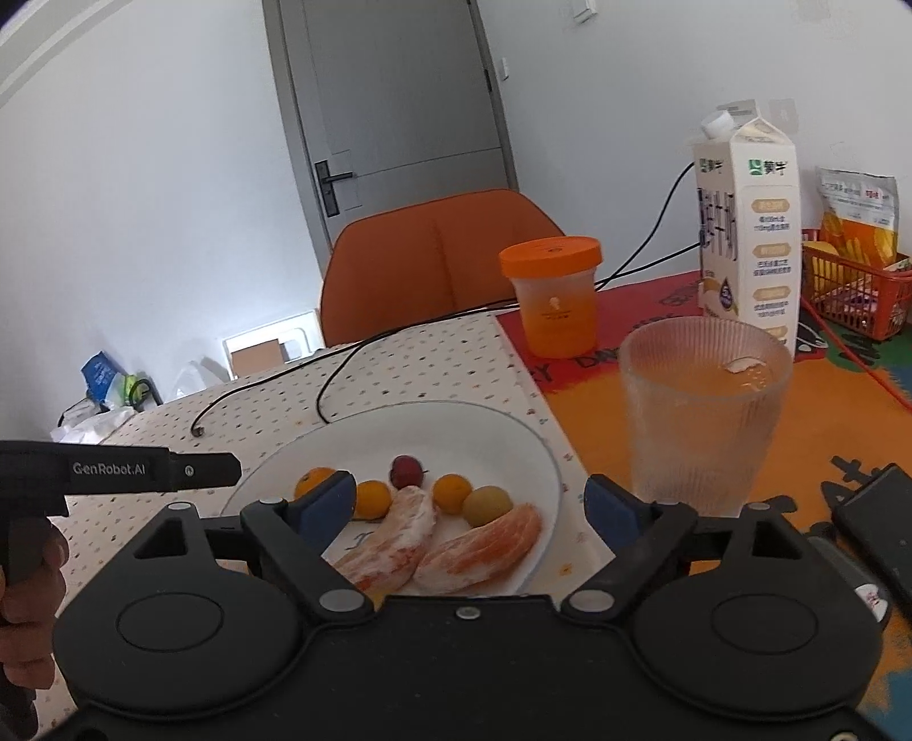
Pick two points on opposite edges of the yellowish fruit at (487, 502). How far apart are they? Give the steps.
True size: about 2.7 cm
Edges: (463, 516), (507, 492)
Size in pixels = sqrt((507 - 463)^2 + (516 - 492)^2) = 50 px
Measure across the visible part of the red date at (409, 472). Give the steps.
True size: about 2.2 cm
Edges: (389, 472), (424, 472)
Size in pixels = 424 - 389 = 35 px
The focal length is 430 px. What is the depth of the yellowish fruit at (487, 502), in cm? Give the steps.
Distance from the camera = focal length * true size / size in pixels = 430 * 2.7 / 50 = 23.2 cm
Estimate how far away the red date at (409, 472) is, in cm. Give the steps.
Distance from the camera = focal length * true size / size in pixels = 430 * 2.2 / 35 = 27.0 cm
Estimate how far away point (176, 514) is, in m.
0.073
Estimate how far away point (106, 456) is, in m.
0.115
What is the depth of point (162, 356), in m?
1.633
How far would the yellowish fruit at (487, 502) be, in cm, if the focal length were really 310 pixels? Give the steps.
Distance from the camera = focal length * true size / size in pixels = 310 * 2.7 / 50 = 16.7 cm
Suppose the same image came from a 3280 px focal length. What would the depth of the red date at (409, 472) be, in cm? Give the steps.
Distance from the camera = focal length * true size / size in pixels = 3280 * 2.2 / 35 = 206.2 cm
